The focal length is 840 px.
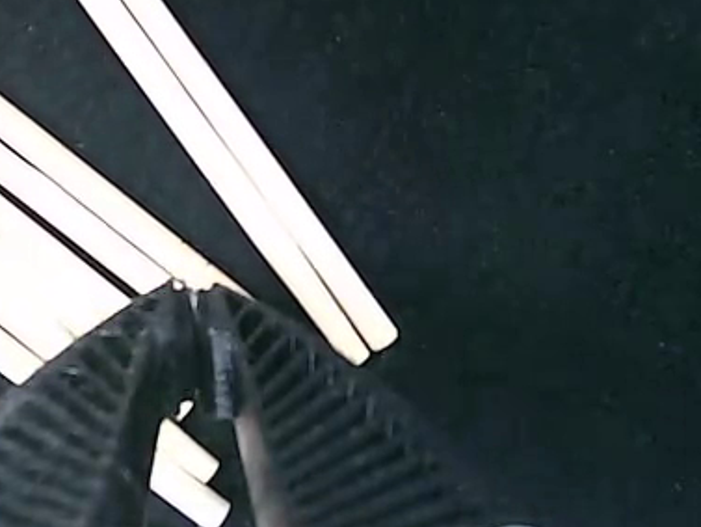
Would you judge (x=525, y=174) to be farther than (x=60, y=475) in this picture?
Yes

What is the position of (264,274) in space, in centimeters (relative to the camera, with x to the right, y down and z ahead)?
(-1.5, 0.2, 15.0)

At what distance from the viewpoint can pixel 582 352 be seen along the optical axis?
0.160 metres

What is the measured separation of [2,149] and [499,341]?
0.094m

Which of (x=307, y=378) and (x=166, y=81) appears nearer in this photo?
(x=307, y=378)

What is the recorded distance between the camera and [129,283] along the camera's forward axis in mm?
145

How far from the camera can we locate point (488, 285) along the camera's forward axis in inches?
6.17

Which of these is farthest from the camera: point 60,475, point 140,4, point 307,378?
point 140,4

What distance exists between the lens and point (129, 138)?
0.145 metres

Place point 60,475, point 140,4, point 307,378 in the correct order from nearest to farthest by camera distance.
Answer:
point 60,475
point 307,378
point 140,4

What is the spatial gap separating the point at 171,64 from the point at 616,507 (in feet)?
0.370

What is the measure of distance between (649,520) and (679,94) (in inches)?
3.05

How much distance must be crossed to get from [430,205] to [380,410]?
0.057 metres

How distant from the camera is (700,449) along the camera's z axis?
165 mm

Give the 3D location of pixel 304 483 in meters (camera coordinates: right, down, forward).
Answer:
(-0.005, 0.024, 0.094)

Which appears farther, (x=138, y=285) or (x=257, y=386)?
(x=138, y=285)

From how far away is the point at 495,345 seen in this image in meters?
0.158

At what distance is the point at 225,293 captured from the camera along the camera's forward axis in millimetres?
133

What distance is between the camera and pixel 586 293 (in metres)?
0.160

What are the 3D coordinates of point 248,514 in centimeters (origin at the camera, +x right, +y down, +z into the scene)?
(-1.8, 4.4, 15.2)

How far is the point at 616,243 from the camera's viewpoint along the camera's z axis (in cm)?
16.0

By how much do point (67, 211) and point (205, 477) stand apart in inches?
2.06

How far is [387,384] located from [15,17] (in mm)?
92
